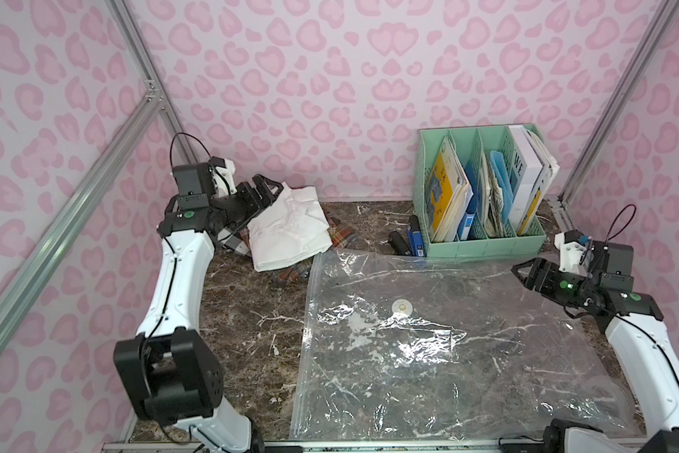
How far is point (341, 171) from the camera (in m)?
1.198
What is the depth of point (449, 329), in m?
0.901
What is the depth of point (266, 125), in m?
1.063
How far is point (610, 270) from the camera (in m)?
0.617
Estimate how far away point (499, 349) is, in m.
0.911
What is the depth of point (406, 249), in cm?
106.3
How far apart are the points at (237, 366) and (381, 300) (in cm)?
39.1
